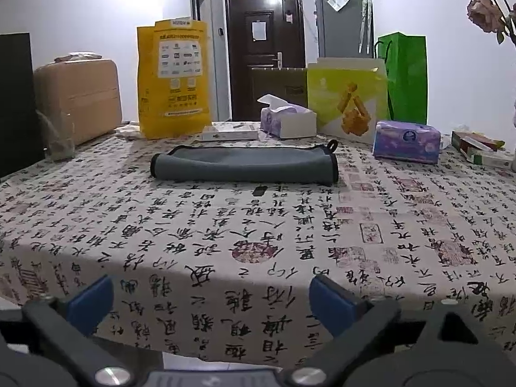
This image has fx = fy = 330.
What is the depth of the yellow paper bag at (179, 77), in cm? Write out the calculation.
True span ≈ 18.2 cm
Edge pixels: (137, 80), (207, 76)
Span in pixels = sqrt((207 - 137)^2 + (80 - 76)^2) = 70 px
Distance = focal length * true span / span in pixels = 330 * 18.2 / 70 = 85.8 cm
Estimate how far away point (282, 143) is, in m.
0.718
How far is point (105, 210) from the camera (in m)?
0.425
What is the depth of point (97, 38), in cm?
294.3
